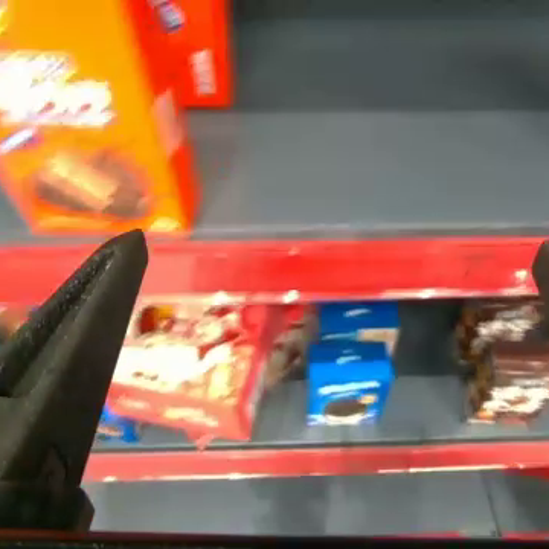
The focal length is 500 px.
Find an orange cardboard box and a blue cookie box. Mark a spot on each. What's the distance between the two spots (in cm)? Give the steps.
Orange cardboard box: pixel (51, 70), depth: about 21.8 cm
Blue cookie box: pixel (349, 365), depth: about 58.0 cm
Difference across the image: about 25.3 cm
Depth difference = 58.0 - 21.8 = 36.2 cm
Straight-line distance = sqrt(difference across the image^2 + depth difference^2) = sqrt(25.3^2 + 36.2^2) = 44.2 cm
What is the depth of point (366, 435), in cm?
65.9
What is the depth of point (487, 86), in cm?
42.1
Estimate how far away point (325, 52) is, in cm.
45.0
